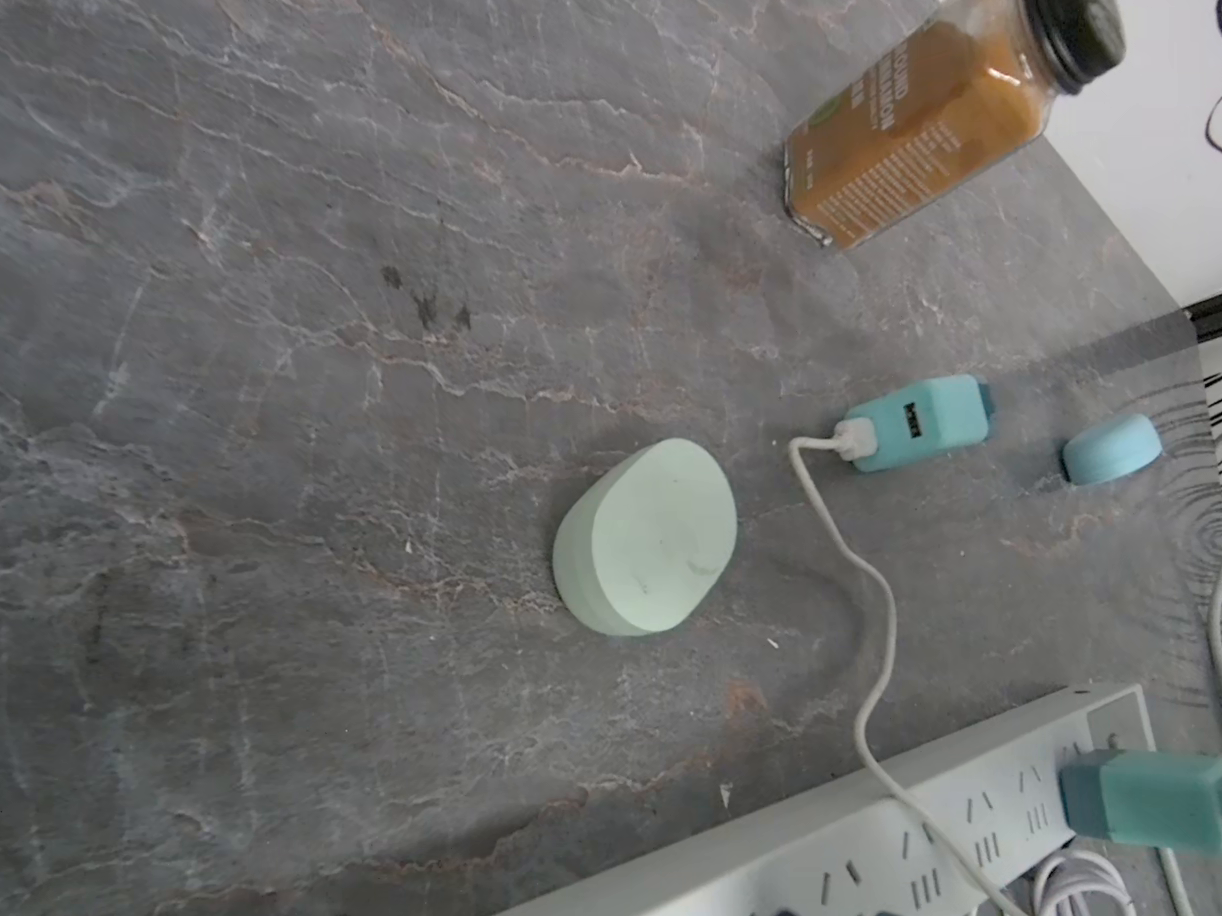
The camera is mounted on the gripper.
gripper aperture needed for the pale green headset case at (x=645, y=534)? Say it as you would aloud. Four centimetres
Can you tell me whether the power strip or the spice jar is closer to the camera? The power strip
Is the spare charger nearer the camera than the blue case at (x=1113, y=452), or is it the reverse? The spare charger
